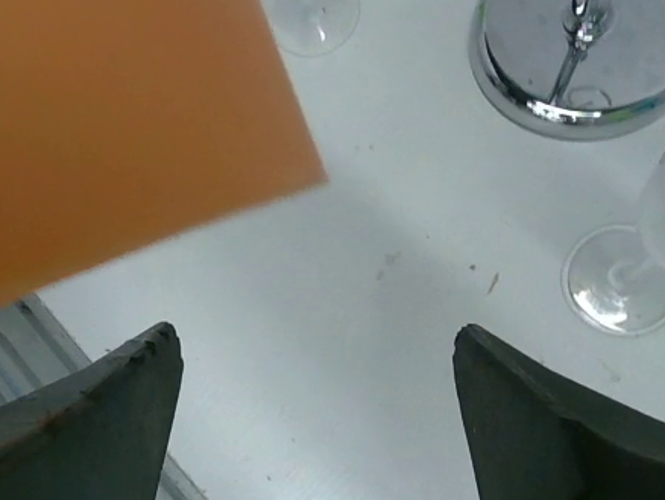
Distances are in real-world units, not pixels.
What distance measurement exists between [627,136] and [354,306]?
20.7 centimetres

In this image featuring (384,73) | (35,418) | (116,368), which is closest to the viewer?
(35,418)

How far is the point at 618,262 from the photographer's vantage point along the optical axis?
36.4cm

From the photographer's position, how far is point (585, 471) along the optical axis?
0.251 ft

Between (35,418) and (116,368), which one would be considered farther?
(116,368)

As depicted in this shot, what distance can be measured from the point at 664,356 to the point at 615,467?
0.323 metres

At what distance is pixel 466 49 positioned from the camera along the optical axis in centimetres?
42.1

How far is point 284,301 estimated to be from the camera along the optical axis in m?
0.408

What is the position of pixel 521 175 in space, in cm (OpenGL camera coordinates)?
(12.4, 4.9, -39.1)

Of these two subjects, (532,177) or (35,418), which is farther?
(532,177)

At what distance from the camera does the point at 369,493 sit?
366mm

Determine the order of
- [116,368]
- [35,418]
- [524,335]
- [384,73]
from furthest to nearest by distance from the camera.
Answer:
[384,73] → [524,335] → [116,368] → [35,418]

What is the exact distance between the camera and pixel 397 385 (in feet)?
1.239

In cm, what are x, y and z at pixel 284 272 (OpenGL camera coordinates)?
(-3.4, -1.6, -41.3)

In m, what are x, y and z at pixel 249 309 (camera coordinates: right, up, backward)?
(-0.058, -0.042, -0.413)

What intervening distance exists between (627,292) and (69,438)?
1.151 ft

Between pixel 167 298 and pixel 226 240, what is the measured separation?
0.199 ft

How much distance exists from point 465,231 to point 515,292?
51mm

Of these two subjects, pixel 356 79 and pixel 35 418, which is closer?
pixel 35 418

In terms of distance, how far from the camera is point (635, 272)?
361mm

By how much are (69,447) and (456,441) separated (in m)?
0.314

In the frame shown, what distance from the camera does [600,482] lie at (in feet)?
0.238

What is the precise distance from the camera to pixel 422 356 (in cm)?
37.9
